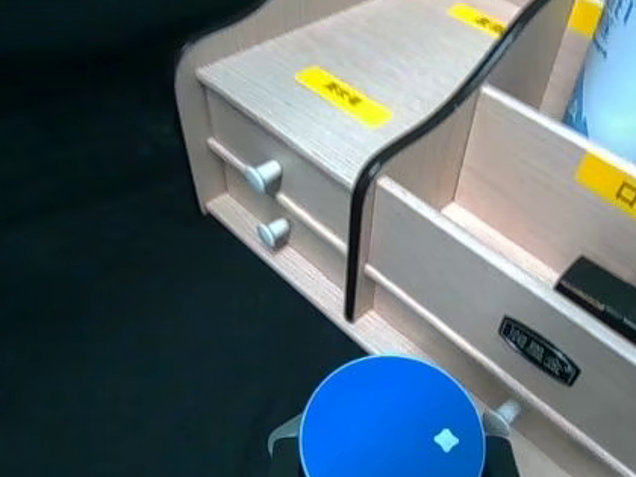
The surface at [274, 261] vs the surface at [614, 24]: is the first one farther from the camera? Write 1 for yes and 0 for no.
1
Are the camera and the surface at [574, 215] separated by more than 50 cm? Write 1 for yes and 0 for no.
0
How far does the camera sit from the surface at [492, 26] in cm?
31.0 cm.
In this photo, does the surface at [551, 135] lie less than 10 cm from the point the shot was taken from? Write 1 for yes and 0 for no.
0
